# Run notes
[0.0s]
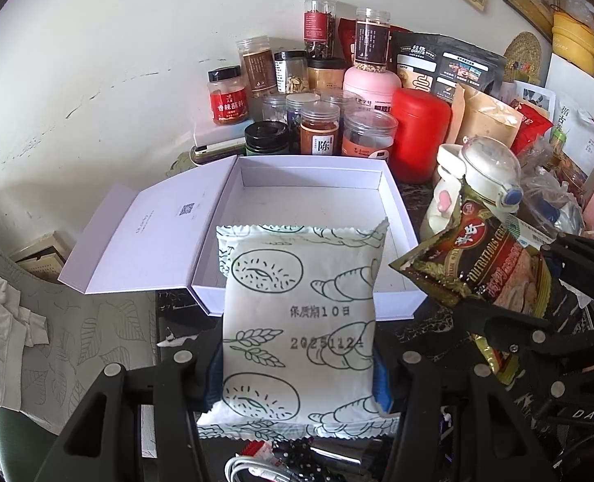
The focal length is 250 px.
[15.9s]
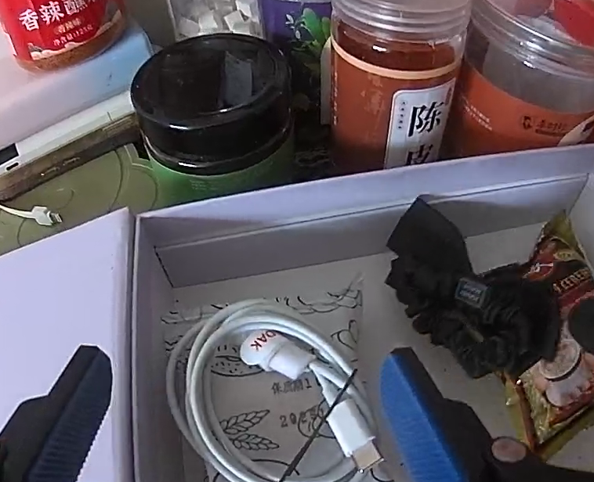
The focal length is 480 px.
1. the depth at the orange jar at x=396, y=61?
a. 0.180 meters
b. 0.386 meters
a. 0.180 meters
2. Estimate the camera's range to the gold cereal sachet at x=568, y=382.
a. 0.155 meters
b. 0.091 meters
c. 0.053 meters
a. 0.155 meters
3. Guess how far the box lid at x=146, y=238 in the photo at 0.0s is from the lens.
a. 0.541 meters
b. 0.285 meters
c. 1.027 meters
b. 0.285 meters
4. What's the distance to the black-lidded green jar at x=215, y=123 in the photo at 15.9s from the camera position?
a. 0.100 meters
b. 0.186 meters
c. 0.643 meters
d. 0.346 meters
b. 0.186 meters
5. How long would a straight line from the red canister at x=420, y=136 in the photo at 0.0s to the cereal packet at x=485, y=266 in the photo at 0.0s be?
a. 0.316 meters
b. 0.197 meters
a. 0.316 meters
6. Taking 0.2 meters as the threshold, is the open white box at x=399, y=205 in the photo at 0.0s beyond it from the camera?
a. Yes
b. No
a. Yes
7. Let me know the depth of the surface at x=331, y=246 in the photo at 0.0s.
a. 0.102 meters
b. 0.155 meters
a. 0.102 meters
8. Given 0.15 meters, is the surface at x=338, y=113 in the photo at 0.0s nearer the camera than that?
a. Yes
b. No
b. No
